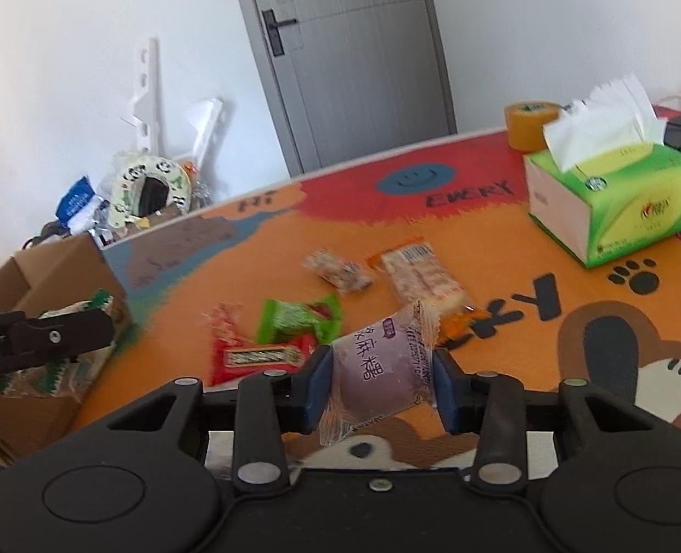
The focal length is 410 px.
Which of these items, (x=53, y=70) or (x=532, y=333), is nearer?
(x=532, y=333)

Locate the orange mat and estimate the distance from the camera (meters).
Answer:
[534,335], 0.230 meters

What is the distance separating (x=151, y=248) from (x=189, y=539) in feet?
1.79

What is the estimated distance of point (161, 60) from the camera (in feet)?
5.25

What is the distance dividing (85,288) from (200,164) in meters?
1.59

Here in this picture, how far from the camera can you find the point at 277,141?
1887 millimetres

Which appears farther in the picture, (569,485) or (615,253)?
(615,253)

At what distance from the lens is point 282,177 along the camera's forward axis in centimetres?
198.9

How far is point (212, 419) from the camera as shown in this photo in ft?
0.30

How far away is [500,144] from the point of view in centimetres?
50.6

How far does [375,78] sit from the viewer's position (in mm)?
1780

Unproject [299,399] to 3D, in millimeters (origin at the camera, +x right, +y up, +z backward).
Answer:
(-10, -31, -99)

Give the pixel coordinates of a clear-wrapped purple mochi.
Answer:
(383, 373)

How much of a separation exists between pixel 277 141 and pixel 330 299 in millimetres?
1761

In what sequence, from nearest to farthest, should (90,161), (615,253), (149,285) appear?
(615,253), (149,285), (90,161)

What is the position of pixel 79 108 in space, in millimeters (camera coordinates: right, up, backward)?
(-1354, 822, -1647)

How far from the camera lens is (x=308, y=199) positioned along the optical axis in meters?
0.51

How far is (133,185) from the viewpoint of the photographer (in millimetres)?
1567

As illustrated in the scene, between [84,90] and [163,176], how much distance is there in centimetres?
74.0
